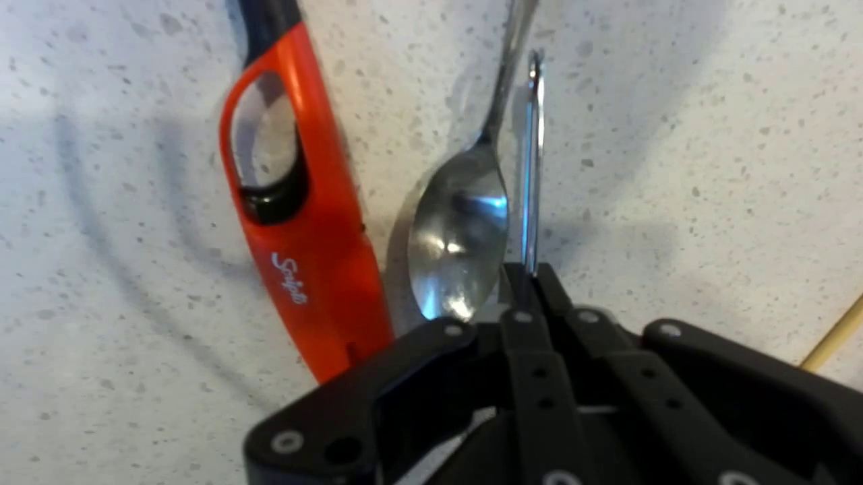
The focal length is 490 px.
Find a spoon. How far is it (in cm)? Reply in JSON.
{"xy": [459, 232], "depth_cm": 18.2}
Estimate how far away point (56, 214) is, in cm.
16.5
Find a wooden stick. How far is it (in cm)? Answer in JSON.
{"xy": [832, 335], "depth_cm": 27.5}
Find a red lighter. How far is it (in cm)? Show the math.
Location: (330, 255)
Edge pixels: (234, 205), (350, 171)
Span in pixels = sqrt((350 - 234)^2 + (205 - 171)^2) = 121 px
Actual span ≈ 3.8 cm
Depth = focal length * actual span / span in pixels = 490 * 3.8 / 121 = 15.4 cm
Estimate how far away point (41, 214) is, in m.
0.16
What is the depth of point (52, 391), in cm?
19.0
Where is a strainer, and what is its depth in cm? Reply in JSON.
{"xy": [532, 168], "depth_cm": 18.2}
